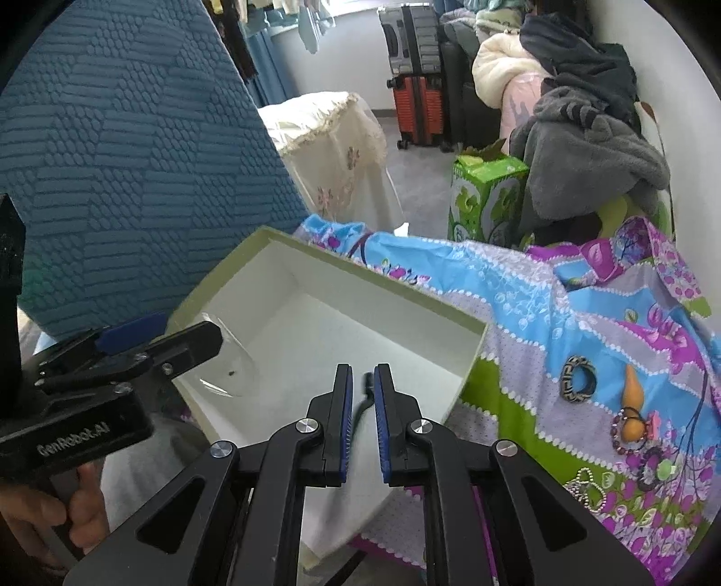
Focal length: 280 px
Q: What's the depth to the spot at (459, 427)? Give it in centimeters.
A: 20.4 cm
Q: How much distance separates the camera from the flowered cloth at (586, 306)? Give it in centimeters.
A: 34.4 cm
Q: The spot at (253, 312) is how far from the camera? Give it in centimeters.
A: 31.2 cm
Q: Would the spot at (194, 99) be farther from the viewpoint than the spot at (146, 462)? Answer yes or no.
A: Yes
Q: Tell me the distance between the camera and the spot at (419, 72). Give it in centimeters.
A: 97.2 cm
